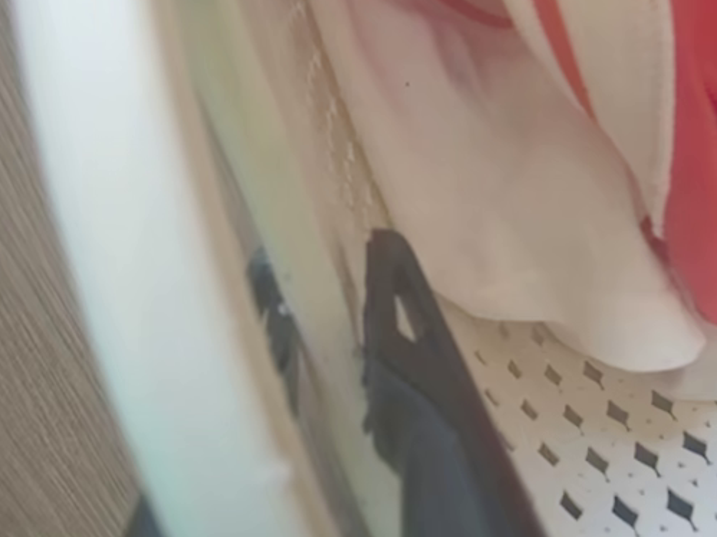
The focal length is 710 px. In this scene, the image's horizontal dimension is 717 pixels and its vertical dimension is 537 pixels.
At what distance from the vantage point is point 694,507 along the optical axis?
0.516ft

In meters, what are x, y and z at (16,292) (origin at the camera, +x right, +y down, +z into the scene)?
(-0.150, 0.010, 0.308)

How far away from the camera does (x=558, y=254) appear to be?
0.487 feet

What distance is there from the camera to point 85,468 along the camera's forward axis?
35.8 centimetres

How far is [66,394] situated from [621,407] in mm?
259

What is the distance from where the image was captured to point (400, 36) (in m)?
0.140

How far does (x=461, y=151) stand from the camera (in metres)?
0.148

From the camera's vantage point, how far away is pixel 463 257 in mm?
157

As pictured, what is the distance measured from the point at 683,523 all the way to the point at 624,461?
0.053 ft

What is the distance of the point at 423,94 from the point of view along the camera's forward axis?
14.4 centimetres

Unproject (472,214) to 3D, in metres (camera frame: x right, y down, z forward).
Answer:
(0.025, -0.012, 0.153)

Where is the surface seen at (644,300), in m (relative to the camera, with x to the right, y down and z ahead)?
(0.057, 0.006, 0.144)

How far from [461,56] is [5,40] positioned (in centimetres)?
20.2

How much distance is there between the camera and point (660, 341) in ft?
0.484

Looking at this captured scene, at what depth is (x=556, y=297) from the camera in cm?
15.4

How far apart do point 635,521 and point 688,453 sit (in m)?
0.022
